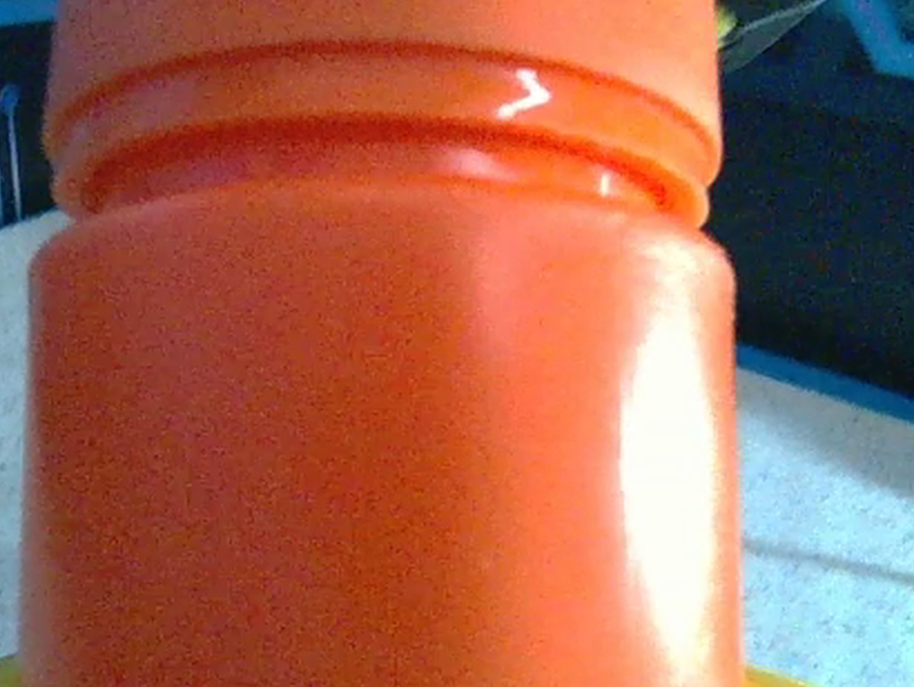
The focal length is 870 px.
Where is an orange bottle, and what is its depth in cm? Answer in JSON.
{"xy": [384, 545], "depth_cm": 4.7}
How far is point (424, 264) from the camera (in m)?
0.047
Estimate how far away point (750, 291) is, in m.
0.632
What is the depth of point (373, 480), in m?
0.047
